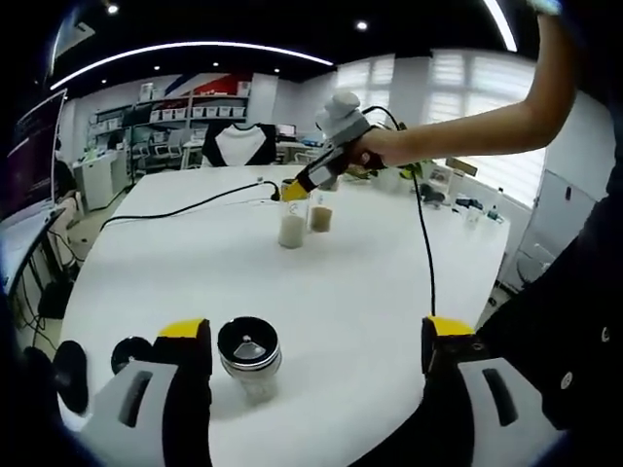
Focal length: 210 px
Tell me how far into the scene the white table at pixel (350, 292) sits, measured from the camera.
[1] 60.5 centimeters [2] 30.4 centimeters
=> 2
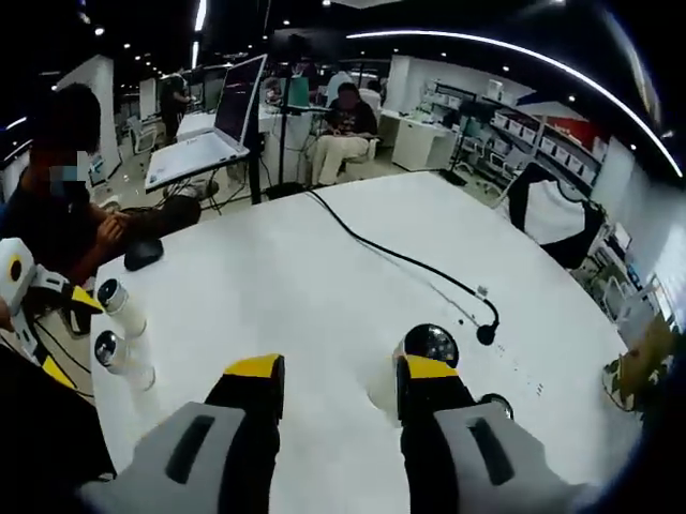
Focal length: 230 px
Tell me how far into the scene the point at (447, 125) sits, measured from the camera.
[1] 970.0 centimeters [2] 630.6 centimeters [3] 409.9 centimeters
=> 3
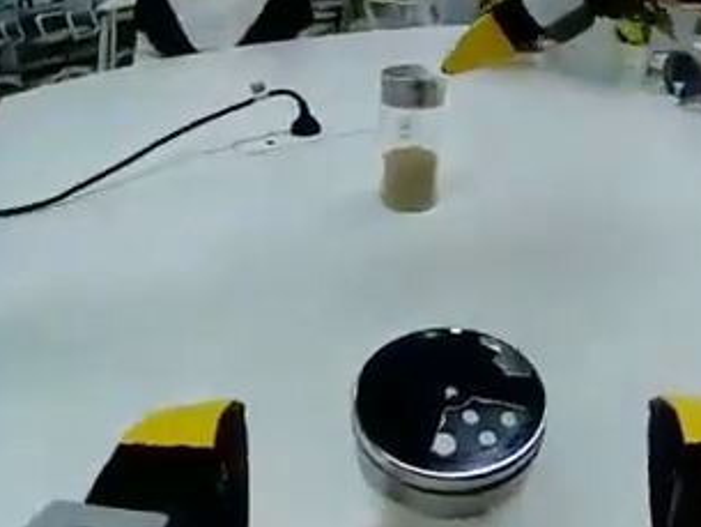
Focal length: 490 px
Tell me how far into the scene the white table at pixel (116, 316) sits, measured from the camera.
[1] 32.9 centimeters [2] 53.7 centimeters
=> 1
